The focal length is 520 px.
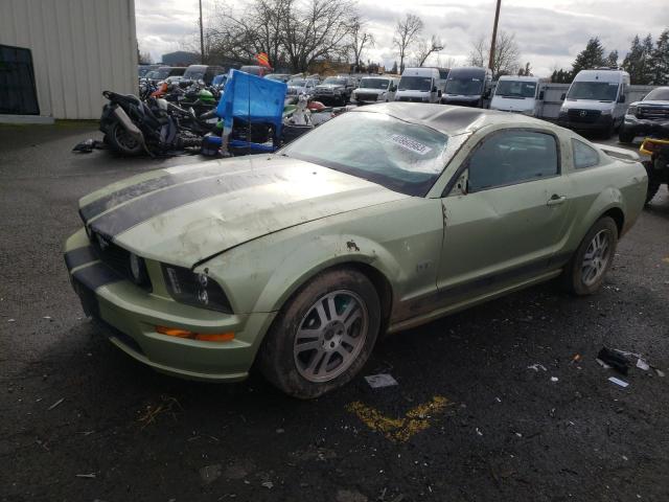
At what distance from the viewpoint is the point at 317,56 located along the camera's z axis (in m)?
46.0

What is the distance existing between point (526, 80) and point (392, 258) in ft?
70.0

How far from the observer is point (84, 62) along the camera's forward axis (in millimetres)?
13406

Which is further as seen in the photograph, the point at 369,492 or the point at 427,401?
the point at 427,401

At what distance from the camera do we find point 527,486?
2.29 m

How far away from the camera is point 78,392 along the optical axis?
2.67m

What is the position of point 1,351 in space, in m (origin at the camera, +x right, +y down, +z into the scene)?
(-1.92, 0.58, 2.99)

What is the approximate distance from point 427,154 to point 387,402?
1533 mm

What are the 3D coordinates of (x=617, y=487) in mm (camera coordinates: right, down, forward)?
(1268, 1062, 2322)

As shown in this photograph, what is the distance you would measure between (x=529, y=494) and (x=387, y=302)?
1.14 m

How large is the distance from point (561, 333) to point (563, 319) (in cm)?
27

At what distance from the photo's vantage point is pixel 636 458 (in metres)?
2.52

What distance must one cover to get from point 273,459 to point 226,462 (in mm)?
207

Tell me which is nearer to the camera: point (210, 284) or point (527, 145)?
point (210, 284)

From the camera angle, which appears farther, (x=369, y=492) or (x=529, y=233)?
(x=529, y=233)

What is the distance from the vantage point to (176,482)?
2156 millimetres

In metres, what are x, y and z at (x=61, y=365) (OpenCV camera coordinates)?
(-1.53, 0.64, 2.89)

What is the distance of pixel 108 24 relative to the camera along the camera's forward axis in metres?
13.5

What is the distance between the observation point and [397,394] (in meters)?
2.89

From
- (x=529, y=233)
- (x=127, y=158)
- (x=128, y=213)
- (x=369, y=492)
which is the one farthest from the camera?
(x=127, y=158)

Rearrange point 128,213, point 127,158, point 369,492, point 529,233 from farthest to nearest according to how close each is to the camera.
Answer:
point 127,158, point 529,233, point 128,213, point 369,492

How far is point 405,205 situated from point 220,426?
1.51 metres

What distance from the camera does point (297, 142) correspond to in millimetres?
4020
